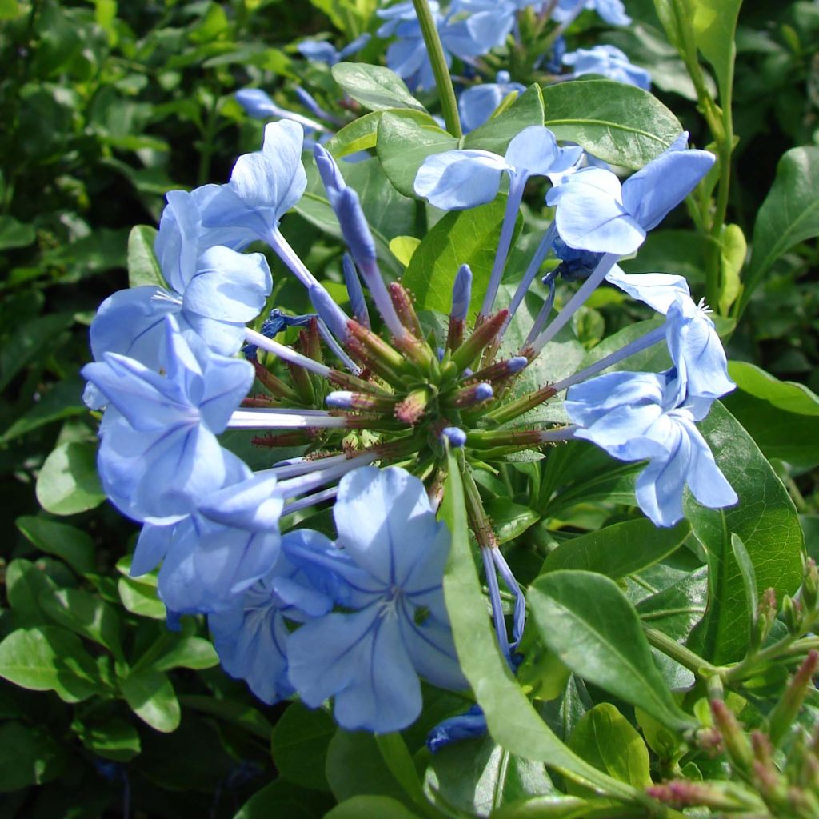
distance camera the spot at (442, 645)

about 16.2 cm

So how far away from us is the green leaf at (493, 667) in this picture?

about 15.1 cm

Looking at this photo, what's the depth of the pale blue petal at (461, 178)?

about 18.4 cm

Work out whether the spot at (181, 417) or the slender floral tube at (574, 303) is the more distant one.

the slender floral tube at (574, 303)

